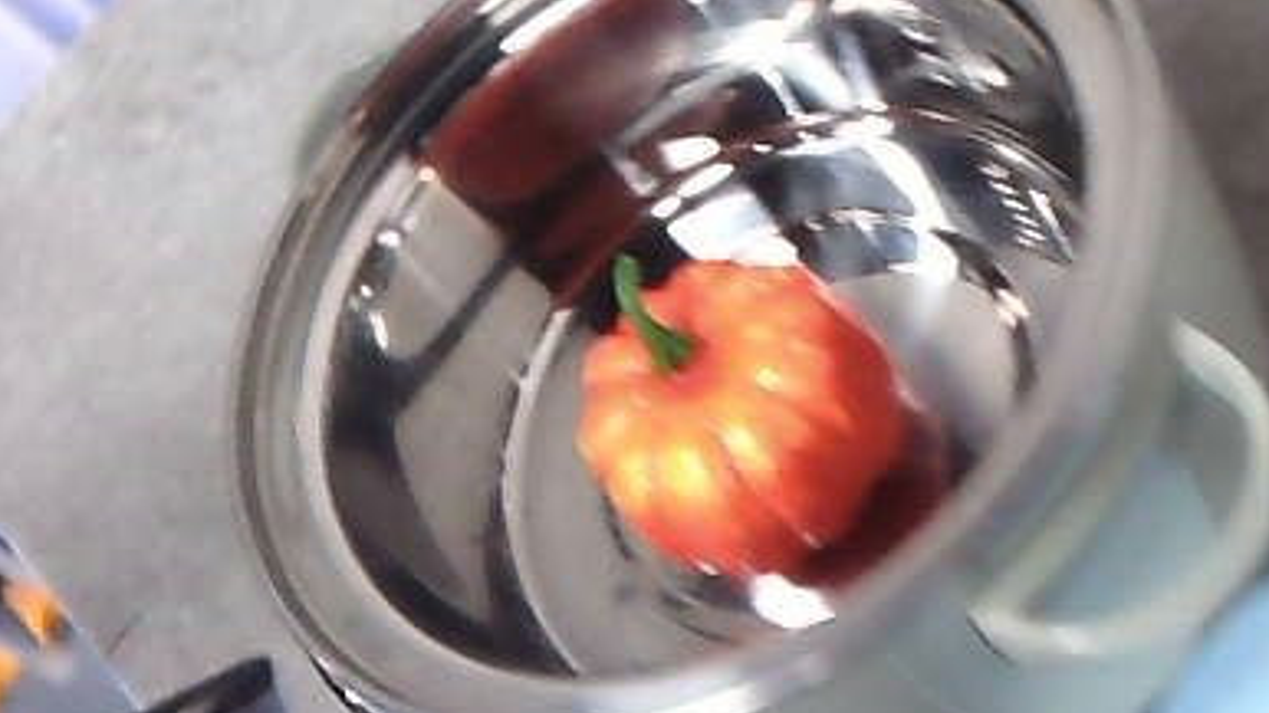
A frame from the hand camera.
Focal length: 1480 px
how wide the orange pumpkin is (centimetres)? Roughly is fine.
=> ~9 cm
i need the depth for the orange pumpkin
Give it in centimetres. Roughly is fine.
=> ~35 cm
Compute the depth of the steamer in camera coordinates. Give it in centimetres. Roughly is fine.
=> ~28 cm
